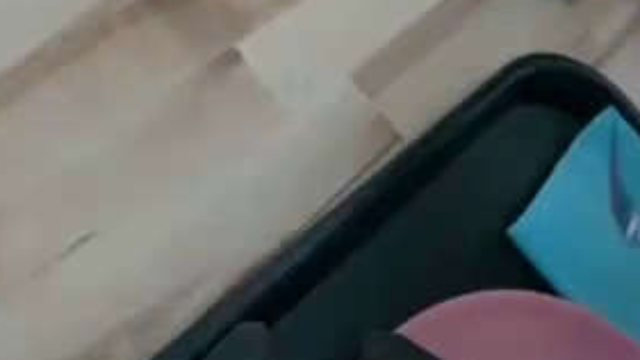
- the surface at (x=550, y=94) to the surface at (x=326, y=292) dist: 19.7 centimetres.
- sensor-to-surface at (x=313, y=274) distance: 32.5 centimetres.
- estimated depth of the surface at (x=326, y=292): 32.6 centimetres.
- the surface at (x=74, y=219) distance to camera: 28.7 centimetres.
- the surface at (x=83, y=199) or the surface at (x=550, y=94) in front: The surface at (x=83, y=199).
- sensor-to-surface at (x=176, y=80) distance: 33.5 centimetres.
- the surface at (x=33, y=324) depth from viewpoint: 26.4 centimetres.
